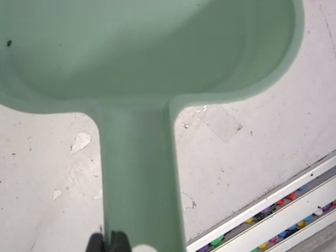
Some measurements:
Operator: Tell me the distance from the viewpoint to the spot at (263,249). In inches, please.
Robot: roughly 12.5 inches
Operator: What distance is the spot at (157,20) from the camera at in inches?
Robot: roughly 5.6 inches
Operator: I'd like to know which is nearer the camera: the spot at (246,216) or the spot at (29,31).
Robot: the spot at (29,31)
